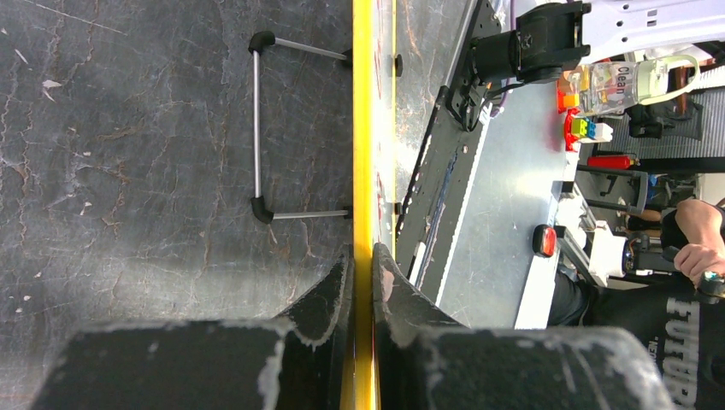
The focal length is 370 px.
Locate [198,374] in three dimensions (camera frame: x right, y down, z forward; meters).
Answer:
(-0.015, 0.015, 0.032)

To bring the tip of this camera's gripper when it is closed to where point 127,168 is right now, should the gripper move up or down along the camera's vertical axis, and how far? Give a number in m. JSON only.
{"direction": "up", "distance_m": 0.044}

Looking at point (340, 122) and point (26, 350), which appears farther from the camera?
point (340, 122)

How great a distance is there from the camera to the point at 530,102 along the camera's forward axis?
70.9 centimetres

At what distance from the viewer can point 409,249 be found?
46.3cm

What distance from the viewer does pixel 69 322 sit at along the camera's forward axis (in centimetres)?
22.6

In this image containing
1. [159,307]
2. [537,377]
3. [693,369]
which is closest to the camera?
[537,377]

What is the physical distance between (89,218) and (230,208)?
0.303 feet

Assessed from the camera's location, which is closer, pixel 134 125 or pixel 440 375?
pixel 440 375

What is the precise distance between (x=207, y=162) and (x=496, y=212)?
0.487 m

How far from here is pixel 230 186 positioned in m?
0.295

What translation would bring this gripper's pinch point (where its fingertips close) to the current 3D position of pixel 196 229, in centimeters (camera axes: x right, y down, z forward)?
(-12.8, -0.1, 12.8)

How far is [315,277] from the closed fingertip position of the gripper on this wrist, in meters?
0.224

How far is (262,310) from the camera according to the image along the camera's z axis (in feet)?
1.055

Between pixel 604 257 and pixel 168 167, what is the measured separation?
1.112 metres

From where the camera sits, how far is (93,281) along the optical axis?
23.3 centimetres

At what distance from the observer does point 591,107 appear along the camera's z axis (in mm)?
816

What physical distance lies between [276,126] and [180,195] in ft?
0.324

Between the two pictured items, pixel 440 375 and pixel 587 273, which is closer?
pixel 440 375

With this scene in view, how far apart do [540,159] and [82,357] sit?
827 millimetres

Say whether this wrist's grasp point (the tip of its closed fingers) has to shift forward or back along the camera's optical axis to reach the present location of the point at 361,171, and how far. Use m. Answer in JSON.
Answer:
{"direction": "back", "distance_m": 0.029}

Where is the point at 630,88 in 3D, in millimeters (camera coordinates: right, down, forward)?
(557, -251, 776)

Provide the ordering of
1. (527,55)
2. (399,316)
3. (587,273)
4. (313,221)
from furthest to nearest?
(587,273)
(527,55)
(313,221)
(399,316)

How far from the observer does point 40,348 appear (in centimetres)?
21.7

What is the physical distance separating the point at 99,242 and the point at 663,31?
0.558 metres

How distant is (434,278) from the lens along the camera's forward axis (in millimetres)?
506

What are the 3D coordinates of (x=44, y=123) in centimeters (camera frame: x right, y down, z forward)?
(-18.8, -4.8, 21.2)
